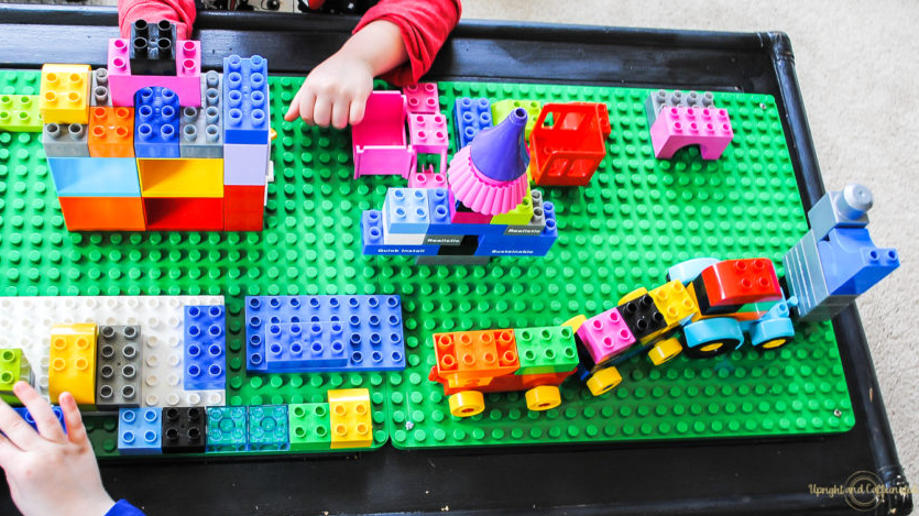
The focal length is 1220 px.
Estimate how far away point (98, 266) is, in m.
0.94
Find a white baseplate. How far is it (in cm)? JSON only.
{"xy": [96, 310], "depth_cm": 91.8}
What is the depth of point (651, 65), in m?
1.08
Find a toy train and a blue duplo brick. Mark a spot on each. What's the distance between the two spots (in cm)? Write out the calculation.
Toy train: pixel (674, 317), depth ~ 92.1 cm
Blue duplo brick: pixel (343, 309), depth ~ 93.6 cm
Offset across the image ~ 25.0 cm
Depth offset = 93.6 - 92.1 = 1.5 cm
Total distance = sqrt(offset across the image**2 + depth offset**2) = sqrt(25.0**2 + 1.5**2) = 25.0 cm
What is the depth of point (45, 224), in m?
0.95
